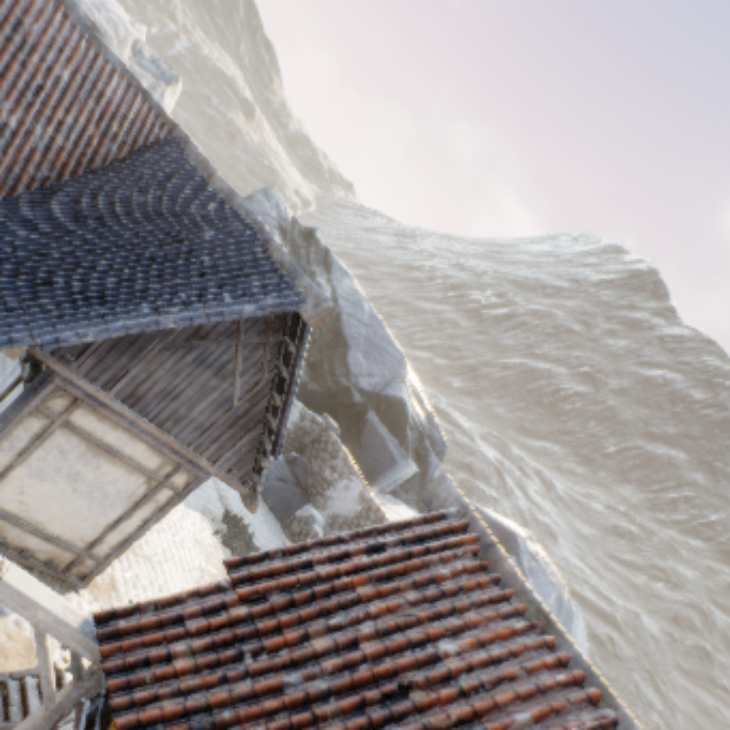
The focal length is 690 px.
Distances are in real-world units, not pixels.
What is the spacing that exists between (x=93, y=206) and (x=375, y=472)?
1669 centimetres

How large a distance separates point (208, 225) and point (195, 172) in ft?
8.14

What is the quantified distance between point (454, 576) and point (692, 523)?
87.0 m

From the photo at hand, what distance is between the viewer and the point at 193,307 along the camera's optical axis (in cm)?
859

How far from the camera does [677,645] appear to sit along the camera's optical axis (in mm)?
56298

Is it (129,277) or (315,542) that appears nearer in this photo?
(315,542)

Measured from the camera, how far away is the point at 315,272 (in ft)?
98.7

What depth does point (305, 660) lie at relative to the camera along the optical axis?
17.7 ft

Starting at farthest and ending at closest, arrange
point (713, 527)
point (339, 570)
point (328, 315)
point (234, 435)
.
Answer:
1. point (713, 527)
2. point (234, 435)
3. point (328, 315)
4. point (339, 570)

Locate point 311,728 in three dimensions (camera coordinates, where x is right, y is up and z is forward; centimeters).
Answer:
(-42, -285, 498)

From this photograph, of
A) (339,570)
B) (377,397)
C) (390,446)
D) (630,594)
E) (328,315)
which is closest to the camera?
(339,570)

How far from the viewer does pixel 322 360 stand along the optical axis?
2772 cm

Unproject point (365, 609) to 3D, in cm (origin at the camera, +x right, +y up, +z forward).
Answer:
(-1, -219, 591)

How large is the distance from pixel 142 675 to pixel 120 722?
16.6 inches

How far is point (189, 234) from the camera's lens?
410 inches

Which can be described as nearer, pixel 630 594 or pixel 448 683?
pixel 448 683

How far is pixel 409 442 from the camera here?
2940 cm

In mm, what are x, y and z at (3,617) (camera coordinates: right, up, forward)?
(-4996, -3468, 8493)

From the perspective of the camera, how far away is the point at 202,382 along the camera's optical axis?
31.2 ft

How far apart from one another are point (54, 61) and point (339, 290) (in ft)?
60.4

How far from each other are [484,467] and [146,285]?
45663mm

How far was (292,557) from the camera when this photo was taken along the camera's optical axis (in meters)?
6.24

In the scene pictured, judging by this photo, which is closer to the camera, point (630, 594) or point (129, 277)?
point (129, 277)
